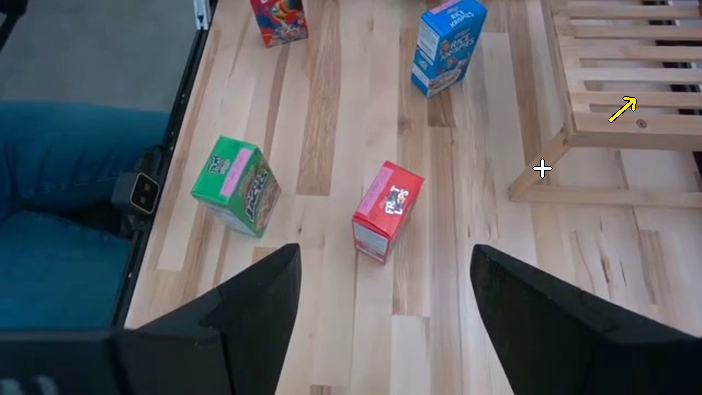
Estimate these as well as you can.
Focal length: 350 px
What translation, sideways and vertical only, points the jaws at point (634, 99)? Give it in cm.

Right: 24.6 centimeters, up: 3.0 centimeters.

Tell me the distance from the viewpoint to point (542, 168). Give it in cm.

39.2 centimeters.

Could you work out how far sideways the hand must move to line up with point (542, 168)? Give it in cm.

Right: 19.8 centimeters.

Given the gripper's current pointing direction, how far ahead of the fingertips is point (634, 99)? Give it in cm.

23.7 centimeters.

